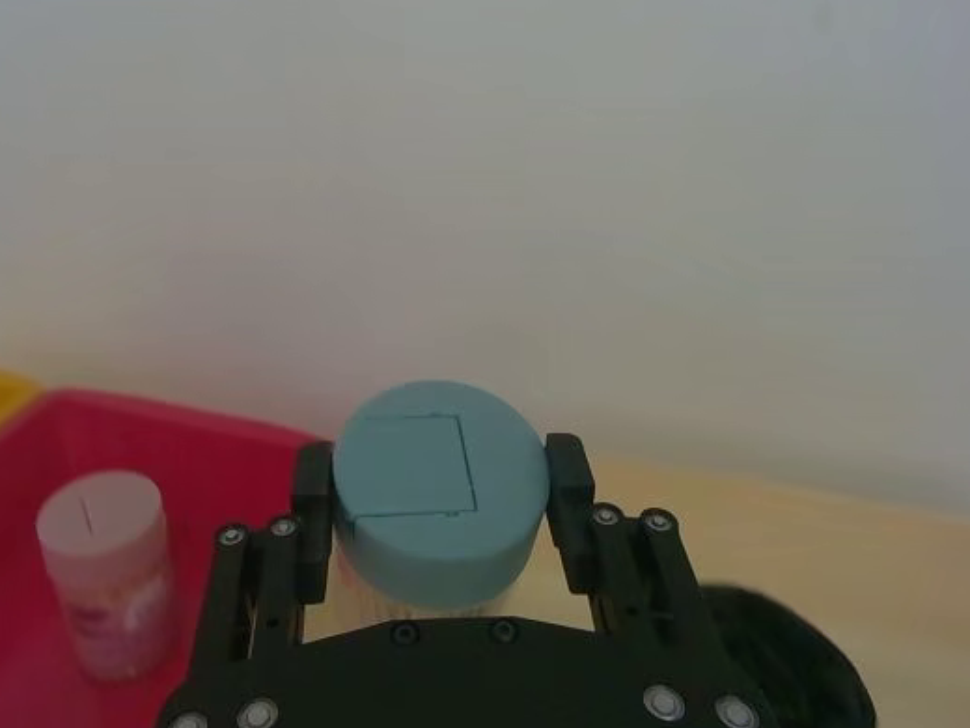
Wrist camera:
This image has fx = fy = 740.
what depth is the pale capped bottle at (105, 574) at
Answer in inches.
11.6 in, roughly.

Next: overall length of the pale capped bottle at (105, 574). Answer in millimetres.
Best guess, 92 mm.

